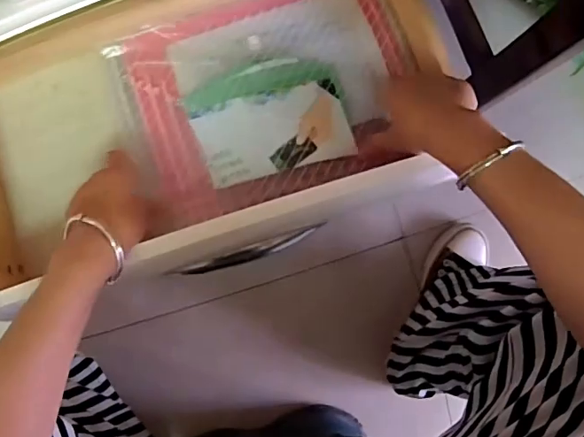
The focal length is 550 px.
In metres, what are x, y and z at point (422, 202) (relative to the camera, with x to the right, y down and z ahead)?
(0.182, -0.023, 0.743)

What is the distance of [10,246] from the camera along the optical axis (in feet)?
1.67

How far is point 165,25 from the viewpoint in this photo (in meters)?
0.54

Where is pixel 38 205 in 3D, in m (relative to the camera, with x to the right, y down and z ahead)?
(-0.265, -0.016, 0.528)

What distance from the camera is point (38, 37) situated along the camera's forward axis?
50.8cm

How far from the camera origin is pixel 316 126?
52.5 centimetres

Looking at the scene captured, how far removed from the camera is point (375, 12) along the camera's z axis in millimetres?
560

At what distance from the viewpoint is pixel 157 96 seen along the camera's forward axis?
531 mm

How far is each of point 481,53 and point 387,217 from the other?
249 mm

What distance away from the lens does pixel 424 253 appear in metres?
0.73

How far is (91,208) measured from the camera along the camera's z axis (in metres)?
0.41

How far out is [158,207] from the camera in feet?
1.67

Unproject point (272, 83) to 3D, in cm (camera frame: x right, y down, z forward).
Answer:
(-1.7, -13.2, 52.3)
